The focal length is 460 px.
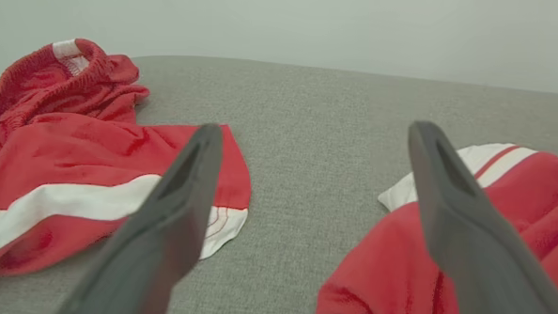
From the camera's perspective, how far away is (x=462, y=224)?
7.8 cm

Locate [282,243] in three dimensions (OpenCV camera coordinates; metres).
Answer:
(0.003, 0.047, 0.257)

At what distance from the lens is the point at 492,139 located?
33.7 cm

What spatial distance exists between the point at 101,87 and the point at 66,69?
0.030 m

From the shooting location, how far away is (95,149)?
0.966ft

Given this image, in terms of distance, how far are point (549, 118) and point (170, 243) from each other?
38.7cm

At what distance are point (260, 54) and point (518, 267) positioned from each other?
59.5 centimetres

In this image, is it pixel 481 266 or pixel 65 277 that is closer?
pixel 481 266

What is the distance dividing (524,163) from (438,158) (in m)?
0.177

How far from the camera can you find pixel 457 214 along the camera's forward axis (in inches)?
3.14

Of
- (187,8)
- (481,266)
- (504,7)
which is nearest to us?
(481,266)

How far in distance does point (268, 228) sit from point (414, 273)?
9.9cm

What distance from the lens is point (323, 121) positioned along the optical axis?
36.1cm

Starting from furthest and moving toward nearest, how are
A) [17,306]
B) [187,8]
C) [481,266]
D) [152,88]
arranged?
1. [187,8]
2. [152,88]
3. [17,306]
4. [481,266]

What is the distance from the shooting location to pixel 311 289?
0.234 metres

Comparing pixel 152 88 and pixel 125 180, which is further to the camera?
pixel 152 88

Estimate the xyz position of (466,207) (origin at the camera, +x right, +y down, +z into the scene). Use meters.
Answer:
(0.034, 0.009, 0.080)

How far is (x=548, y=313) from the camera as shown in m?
0.062

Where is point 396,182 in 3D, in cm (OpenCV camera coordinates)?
(7.8, 1.7, 29.6)

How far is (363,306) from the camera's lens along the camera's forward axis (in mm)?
193

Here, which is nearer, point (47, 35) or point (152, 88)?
point (152, 88)

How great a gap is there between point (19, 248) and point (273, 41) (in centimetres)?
45.4

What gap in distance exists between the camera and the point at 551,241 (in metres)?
0.199
